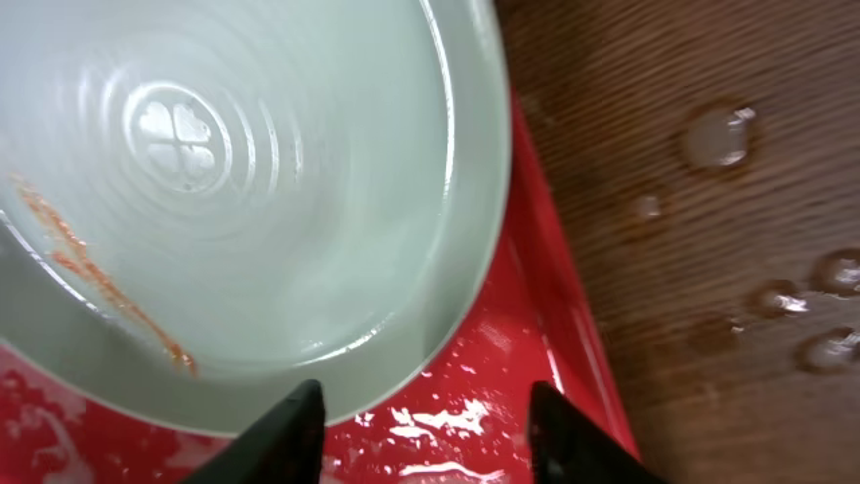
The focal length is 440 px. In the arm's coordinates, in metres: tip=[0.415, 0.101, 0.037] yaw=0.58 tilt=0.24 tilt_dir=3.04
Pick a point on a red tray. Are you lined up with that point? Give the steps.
Red tray: at (444, 434)
Spot straight below the gripper: (443, 343)
Gap right in the picture ~ -0.001 m
Gap up in the picture ~ -0.046 m
Picture right, in the arm's axes = (cos(yaw), sin(yaw)) = (cos(0.58), sin(0.58)) = (0.836, 0.548)
Picture up, in the arm's axes = (-sin(yaw), cos(yaw)) = (-0.548, 0.836)
Move = gap right * picture right + gap up * picture up = -0.001 * (0.836, 0.548) + (-0.046) * (-0.548, 0.836) = (0.024, -0.039) m
Goal = tip + move = (0.415, 0.101) + (0.024, -0.039) = (0.439, 0.062) m
Distance to move = sqrt(0.024**2 + (-0.039)**2) = 0.046 m
Lined up (within 0.02 m)? 0.046 >= 0.02, so no
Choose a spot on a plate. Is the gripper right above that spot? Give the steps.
Plate: at (255, 147)
Spot straight below the gripper: (443, 343)
Gap right in the picture ~ -0.058 m
Gap up in the picture ~ 0.050 m
Picture right, in the arm's axes = (cos(yaw), sin(yaw)) = (cos(0.58), sin(0.58)) = (0.836, 0.548)
Picture up, in the arm's axes = (-sin(yaw), cos(yaw)) = (-0.548, 0.836)
Move = gap right * picture right + gap up * picture up = -0.058 * (0.836, 0.548) + 0.050 * (-0.548, 0.836) = (-0.076, 0.010) m
Goal = tip + move = (0.415, 0.101) + (-0.076, 0.010) = (0.339, 0.111) m
Distance to move = sqrt((-0.076)**2 + 0.010**2) = 0.077 m
Lined up (within 0.02 m)? 0.077 >= 0.02, so no
